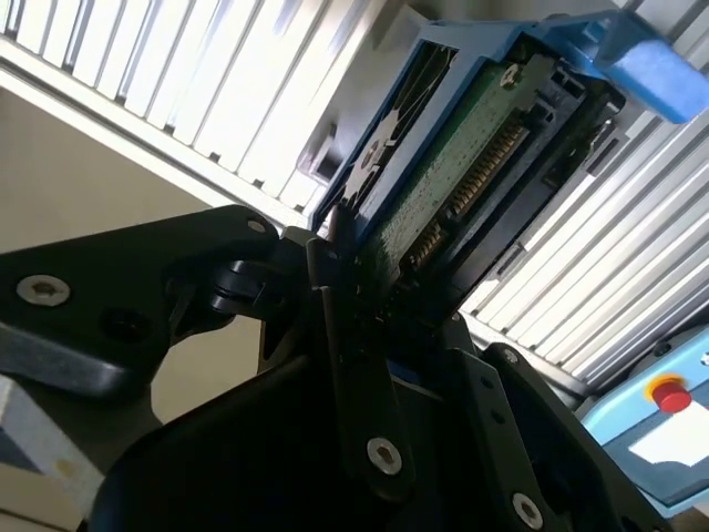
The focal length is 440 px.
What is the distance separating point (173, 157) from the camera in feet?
1.21

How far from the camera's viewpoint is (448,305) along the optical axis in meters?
0.11

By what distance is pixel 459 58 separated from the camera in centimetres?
12.8

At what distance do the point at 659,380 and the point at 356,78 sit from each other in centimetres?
39.3

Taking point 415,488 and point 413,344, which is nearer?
point 415,488

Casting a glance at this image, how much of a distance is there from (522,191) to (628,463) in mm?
523

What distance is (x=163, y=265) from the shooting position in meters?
0.08

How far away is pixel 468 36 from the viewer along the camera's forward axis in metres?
0.13

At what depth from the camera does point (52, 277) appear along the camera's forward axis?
70 mm

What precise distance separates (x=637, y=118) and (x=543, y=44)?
0.965 feet

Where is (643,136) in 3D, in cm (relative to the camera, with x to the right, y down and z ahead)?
(22.8, -10.0, 34.1)

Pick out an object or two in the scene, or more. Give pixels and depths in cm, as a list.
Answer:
- disk (465,166): 10.4 cm

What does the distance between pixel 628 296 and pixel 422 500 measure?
42.8 cm

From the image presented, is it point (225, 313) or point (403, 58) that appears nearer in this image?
point (225, 313)

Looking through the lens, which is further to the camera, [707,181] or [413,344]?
[707,181]

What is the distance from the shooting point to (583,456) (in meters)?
0.09

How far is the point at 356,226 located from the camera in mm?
145

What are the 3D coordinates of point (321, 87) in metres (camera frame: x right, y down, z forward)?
(-0.024, -0.134, 0.333)
